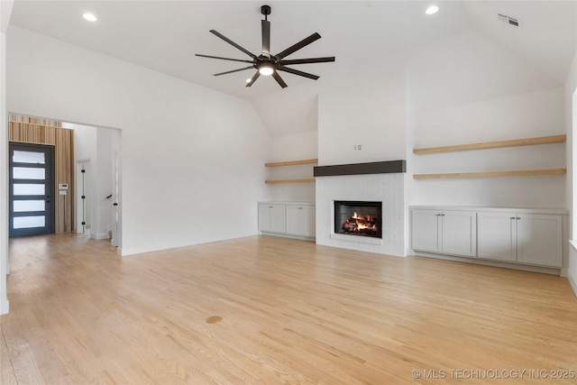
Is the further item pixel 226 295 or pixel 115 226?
pixel 115 226

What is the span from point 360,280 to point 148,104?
198 inches

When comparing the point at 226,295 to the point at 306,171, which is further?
the point at 306,171

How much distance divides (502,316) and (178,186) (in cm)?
563

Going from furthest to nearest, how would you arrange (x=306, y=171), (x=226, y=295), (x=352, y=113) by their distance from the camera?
(x=306, y=171) → (x=352, y=113) → (x=226, y=295)

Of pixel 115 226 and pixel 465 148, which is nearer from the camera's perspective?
pixel 465 148

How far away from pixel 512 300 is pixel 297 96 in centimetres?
539

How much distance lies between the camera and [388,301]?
3020mm

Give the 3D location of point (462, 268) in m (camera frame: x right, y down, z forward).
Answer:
(2.64, 1.14, 4.30)

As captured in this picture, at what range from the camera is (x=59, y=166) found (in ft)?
28.0

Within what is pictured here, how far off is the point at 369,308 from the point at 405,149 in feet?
10.7

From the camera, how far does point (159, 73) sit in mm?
5699

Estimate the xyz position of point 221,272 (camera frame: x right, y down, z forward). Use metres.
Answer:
(-0.98, 1.17, 4.15)

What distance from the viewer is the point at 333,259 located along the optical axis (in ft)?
16.2

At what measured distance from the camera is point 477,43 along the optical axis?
4.25 meters

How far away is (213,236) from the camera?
6.63 m

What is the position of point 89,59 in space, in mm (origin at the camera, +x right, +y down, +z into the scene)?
(-3347, -2246, 4793)

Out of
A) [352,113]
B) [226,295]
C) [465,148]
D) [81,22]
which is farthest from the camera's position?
[352,113]

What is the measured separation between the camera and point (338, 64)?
532 centimetres

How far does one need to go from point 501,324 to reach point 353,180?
11.6ft

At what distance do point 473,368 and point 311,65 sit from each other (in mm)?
5052

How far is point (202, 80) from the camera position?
6129mm

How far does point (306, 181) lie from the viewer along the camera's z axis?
24.3ft
